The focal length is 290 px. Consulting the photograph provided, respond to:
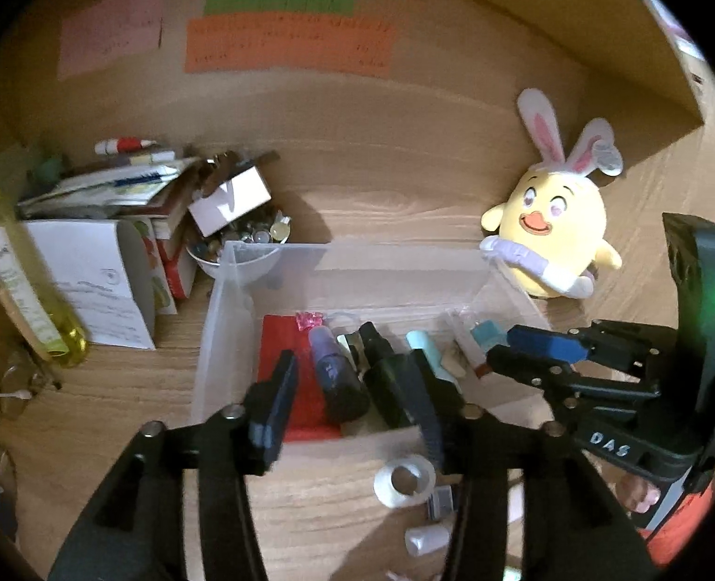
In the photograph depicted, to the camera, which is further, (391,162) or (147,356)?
(391,162)

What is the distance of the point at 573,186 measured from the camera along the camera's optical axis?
10.09 inches

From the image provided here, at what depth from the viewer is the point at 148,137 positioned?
210 mm

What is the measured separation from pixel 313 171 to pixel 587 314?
433mm

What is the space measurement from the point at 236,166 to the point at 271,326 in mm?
146

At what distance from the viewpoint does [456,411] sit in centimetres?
7.9

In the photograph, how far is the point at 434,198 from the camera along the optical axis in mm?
358

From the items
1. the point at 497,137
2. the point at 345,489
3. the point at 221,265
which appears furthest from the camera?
the point at 497,137

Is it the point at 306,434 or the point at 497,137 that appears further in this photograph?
the point at 497,137

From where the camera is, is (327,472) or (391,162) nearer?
(327,472)

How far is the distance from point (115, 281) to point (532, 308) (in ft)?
1.100

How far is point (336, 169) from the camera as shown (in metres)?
0.302

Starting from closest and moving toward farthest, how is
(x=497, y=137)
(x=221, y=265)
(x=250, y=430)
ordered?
(x=250, y=430) → (x=221, y=265) → (x=497, y=137)

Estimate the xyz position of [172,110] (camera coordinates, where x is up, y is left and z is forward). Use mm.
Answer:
(181, 186, 202)

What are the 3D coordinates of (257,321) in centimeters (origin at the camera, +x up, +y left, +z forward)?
(-2.9, 9.1, 25.1)

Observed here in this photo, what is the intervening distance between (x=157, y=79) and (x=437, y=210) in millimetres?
379

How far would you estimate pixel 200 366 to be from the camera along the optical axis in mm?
132

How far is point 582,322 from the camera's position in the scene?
1.072 feet

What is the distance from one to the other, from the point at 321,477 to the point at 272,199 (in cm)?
28.2

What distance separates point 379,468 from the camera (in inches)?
6.97

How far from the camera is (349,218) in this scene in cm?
35.1

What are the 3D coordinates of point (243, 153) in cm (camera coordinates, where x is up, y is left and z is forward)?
(14.4, 12.0, 26.1)

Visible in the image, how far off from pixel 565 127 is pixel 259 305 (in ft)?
1.608
